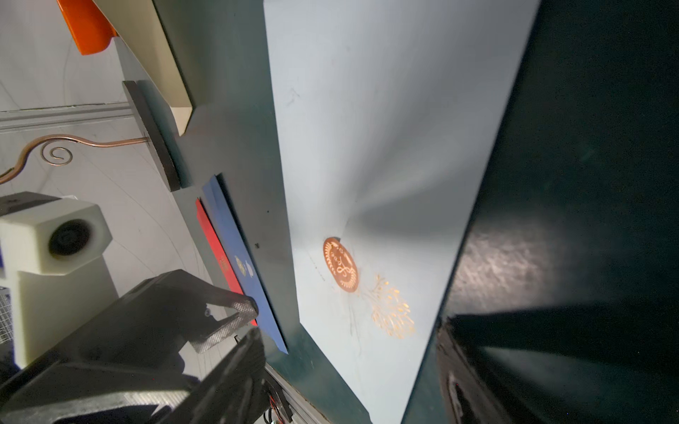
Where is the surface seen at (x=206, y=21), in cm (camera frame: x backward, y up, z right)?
(-16.2, 11.9, -9.5)

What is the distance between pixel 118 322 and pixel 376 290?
168 millimetres

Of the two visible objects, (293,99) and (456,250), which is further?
(293,99)

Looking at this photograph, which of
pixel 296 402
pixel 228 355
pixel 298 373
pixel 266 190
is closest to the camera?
pixel 228 355

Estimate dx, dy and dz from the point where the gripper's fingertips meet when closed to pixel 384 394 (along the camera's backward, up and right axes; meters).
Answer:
(-0.052, -0.057, 0.024)

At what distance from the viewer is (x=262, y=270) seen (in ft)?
0.844

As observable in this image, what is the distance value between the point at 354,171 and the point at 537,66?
6.4 centimetres

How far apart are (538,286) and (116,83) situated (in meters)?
0.941

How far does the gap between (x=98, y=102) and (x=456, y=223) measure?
94.6cm

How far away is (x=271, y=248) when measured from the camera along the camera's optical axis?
0.700 ft

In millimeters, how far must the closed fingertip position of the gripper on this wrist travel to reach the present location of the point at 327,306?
73

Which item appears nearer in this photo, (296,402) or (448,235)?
(448,235)

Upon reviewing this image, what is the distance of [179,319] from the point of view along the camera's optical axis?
18.1 cm

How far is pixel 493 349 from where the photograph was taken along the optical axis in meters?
0.081

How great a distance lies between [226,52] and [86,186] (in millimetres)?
767

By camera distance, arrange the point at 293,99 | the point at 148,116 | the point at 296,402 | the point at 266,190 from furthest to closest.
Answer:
the point at 148,116 > the point at 296,402 > the point at 266,190 > the point at 293,99

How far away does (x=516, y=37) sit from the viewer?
52mm

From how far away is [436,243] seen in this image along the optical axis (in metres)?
0.084

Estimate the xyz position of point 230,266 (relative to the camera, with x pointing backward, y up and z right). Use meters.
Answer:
(-0.382, -0.087, -0.186)

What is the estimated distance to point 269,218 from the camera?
0.192 m

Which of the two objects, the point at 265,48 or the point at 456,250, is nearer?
the point at 456,250

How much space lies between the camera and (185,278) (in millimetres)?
184

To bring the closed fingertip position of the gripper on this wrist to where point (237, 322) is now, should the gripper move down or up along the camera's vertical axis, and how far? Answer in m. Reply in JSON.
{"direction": "down", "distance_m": 0.028}

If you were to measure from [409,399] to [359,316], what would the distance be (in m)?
0.047

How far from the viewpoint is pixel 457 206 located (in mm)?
74

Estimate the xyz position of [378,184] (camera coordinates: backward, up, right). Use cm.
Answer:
(-9.4, 0.9, 1.3)

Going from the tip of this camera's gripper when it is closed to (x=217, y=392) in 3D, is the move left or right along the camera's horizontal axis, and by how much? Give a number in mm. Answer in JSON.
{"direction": "left", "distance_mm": 40}
